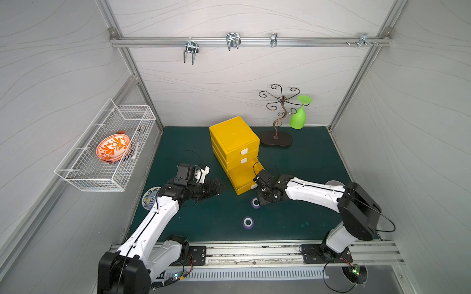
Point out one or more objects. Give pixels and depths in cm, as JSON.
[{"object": "green plastic wine glass", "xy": [297, 118], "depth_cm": 96.2}, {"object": "bronze scrollwork cup stand", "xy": [275, 138], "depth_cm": 116.1}]
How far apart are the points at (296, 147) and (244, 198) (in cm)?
47.4
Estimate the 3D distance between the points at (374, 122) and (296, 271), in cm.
77.6
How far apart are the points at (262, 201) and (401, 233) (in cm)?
58.9
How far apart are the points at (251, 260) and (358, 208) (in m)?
0.50
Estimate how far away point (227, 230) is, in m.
0.81
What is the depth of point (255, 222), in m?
0.84
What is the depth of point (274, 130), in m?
1.11
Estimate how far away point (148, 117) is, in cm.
77.2
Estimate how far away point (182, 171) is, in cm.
63.5
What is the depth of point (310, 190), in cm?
54.9
